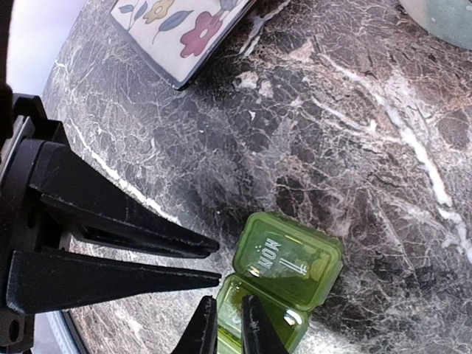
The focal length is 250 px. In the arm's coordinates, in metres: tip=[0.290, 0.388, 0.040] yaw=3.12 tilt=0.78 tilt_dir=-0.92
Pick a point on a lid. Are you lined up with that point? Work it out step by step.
Lid: at (289, 259)
Going straight down, the gripper lands at: (229, 305)
Error right in the picture: about 0.024 m
Error up in the picture: about 0.021 m
Picture right, in the arm's axes = (cos(yaw), sin(yaw)) = (cos(3.12), sin(3.12)) = (-1.000, 0.022)
Picture up, in the arm's axes = (-sin(yaw), cos(yaw)) = (-0.022, -1.000)
Move = error right * picture right + error up * picture up = 0.024 * (-1.000, 0.022) + 0.021 * (-0.022, -1.000) = (-0.024, -0.020) m
Target = tip + move = (0.290, 0.388) + (-0.024, -0.020) = (0.266, 0.368) m
Length of the move = sqrt((-0.024)^2 + (-0.020)^2) = 0.031 m
Lined up (within 0.02 m)? 0.031 >= 0.02, so no
